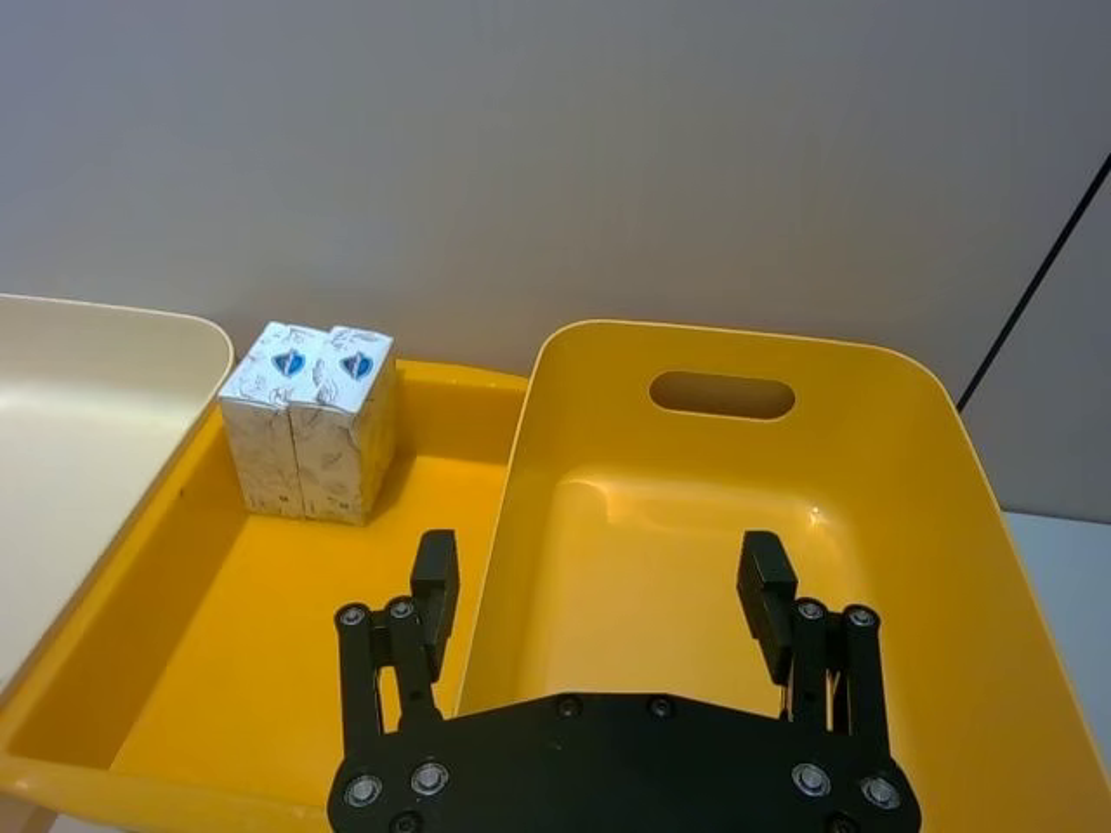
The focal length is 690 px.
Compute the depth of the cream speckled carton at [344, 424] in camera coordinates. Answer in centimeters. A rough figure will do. 34 cm
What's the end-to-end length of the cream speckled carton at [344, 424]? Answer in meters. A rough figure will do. 0.11 m
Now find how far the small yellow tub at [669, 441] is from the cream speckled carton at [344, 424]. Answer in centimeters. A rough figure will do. 19 cm
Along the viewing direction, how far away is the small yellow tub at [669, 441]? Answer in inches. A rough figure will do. 16 in
